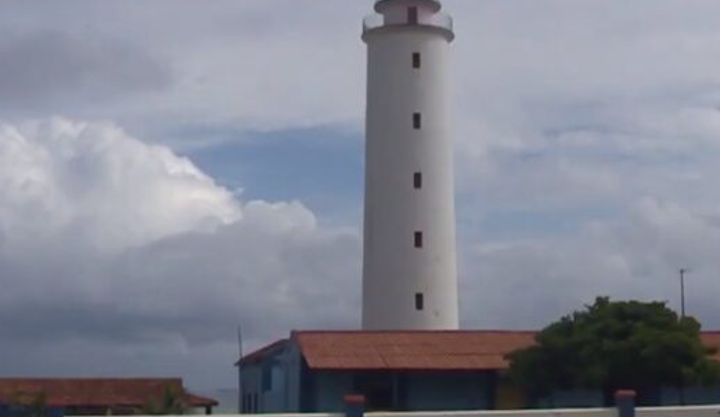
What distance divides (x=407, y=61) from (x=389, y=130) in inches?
94.9

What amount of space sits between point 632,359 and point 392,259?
10.7 metres

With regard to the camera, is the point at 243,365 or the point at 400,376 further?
the point at 243,365

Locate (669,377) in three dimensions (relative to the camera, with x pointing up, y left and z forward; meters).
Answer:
(-4.56, -8.35, 39.80)

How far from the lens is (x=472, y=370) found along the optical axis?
140 ft

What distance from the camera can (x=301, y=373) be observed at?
43025mm

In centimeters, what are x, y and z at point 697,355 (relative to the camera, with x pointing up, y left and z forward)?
(-396, -910, 3983)

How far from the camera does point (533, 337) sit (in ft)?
144

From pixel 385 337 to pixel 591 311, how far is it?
20.7ft

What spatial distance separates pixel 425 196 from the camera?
48.3 metres

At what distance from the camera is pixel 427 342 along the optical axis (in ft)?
143

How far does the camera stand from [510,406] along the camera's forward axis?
43.1 metres

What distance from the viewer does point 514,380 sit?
41.3 meters

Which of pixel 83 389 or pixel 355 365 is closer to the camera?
pixel 355 365

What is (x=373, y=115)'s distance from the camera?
1933 inches

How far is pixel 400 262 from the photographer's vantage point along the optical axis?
48.1 meters

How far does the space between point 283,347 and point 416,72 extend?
10194 millimetres

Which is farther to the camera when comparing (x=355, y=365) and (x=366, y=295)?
(x=366, y=295)

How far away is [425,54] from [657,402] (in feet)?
48.5

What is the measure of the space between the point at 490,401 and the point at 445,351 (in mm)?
1999

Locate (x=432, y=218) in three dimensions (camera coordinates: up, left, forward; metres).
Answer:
(-0.32, -2.38, 48.40)
